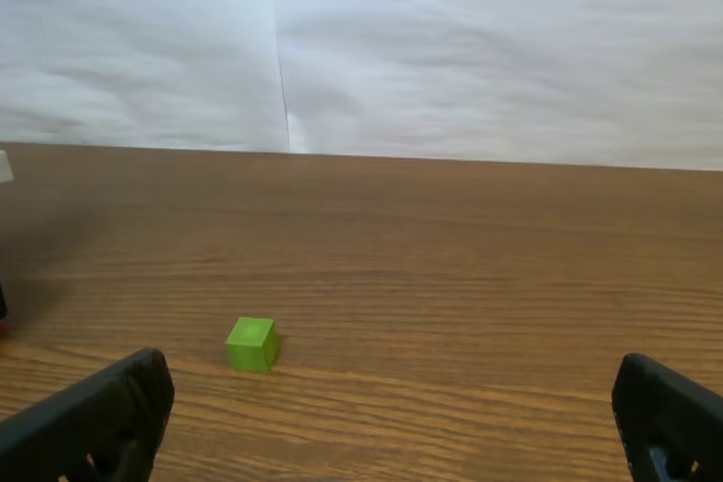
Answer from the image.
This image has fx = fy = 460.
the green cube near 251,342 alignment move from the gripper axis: 96 mm to the left, 133 mm down
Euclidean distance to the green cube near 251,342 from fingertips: 229 mm
